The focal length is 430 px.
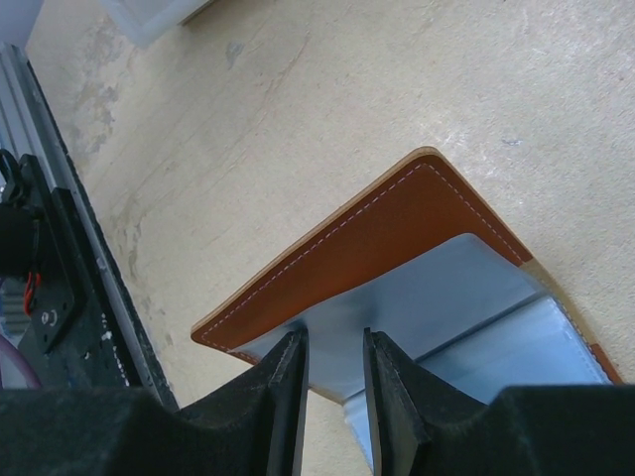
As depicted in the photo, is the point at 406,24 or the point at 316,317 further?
the point at 406,24

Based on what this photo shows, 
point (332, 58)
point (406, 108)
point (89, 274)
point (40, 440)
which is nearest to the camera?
point (40, 440)

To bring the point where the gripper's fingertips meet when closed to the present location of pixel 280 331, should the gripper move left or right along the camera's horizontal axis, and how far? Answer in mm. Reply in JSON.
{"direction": "left", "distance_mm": 19}

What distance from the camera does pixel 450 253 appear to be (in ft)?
0.414

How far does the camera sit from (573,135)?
5.89 inches

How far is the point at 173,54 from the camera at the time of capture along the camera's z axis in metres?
0.319

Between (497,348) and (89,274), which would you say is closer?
(497,348)

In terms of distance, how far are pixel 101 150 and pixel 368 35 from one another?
0.262 meters

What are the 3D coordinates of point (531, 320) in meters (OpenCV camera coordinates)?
(0.074, 0.029, 0.143)

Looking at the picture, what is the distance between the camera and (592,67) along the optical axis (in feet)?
0.486

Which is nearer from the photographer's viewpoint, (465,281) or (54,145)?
(465,281)

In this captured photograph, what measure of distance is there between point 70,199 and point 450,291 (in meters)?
0.379

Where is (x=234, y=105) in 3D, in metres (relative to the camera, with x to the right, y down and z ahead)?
(-0.050, -0.081, 0.268)

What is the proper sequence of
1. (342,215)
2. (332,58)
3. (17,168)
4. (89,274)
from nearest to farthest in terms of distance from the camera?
(342,215) → (332,58) → (89,274) → (17,168)

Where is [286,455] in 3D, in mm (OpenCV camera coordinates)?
(-6, 45, 89)

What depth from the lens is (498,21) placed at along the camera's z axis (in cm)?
17.1

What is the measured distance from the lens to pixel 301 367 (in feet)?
0.388

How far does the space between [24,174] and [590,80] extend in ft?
1.573

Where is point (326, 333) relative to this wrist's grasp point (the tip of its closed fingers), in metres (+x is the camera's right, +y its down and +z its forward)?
(-0.003, 0.005, 0.002)

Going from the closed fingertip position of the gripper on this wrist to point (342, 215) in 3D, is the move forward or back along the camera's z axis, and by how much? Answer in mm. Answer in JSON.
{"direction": "back", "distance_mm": 30}

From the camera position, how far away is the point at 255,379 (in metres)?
0.090

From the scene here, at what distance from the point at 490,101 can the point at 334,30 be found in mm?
98

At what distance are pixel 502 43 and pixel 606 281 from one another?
0.330ft

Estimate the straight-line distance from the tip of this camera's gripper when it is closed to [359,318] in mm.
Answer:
8

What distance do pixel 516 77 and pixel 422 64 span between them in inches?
1.71

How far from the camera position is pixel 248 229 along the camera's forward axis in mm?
249

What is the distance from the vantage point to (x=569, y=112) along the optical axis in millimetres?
151
